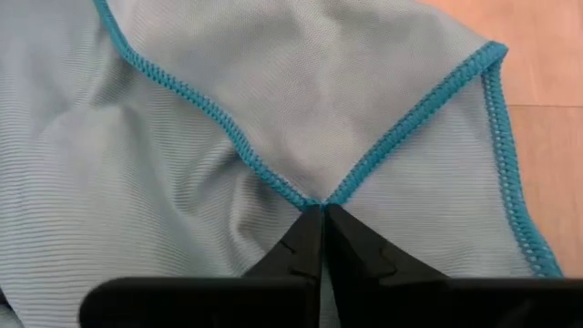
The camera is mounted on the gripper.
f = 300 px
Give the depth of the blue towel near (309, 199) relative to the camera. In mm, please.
110 mm, roughly.

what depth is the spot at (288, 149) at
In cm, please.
11.6 cm, roughly.

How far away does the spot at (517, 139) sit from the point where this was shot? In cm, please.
It's about 11.0 cm away.

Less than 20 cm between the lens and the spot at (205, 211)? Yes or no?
Yes

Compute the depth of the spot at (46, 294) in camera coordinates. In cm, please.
Around 10.3 cm.

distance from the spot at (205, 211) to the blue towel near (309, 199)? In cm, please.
Looks like 4.1 cm.

